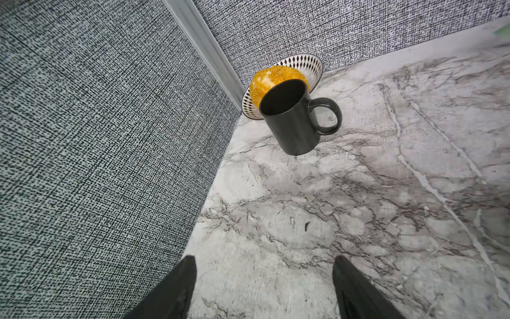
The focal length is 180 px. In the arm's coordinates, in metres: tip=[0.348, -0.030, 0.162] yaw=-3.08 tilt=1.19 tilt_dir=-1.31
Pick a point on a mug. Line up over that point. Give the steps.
Mug: at (293, 129)
Going straight down, the gripper lands at: (321, 291)
Gap right in the image ≈ 0.009 m (measured in the arm's xy plane; from this camera angle, the point appears left of the landing spot)
Gap up in the image ≈ 0.195 m
Image right, in the arm's axes = (cos(yaw), sin(yaw)) = (cos(-3.08), sin(-3.08)) = (-0.998, -0.062)
Image up, in the arm's axes = (-sin(yaw), cos(yaw)) = (0.062, -0.998)
Move = gap right × image right + gap up × image up = 0.009 × (-0.998, -0.062) + 0.195 × (0.062, -0.998) = (0.003, -0.195) m
New position = tip + move = (0.348, -0.030) + (0.003, -0.195) = (0.351, -0.225) m
Distance to move = √(0.003² + (-0.195)²) = 0.195 m
Lined up before the move (within 0.02 m)? 0.195 ≥ 0.02, so no
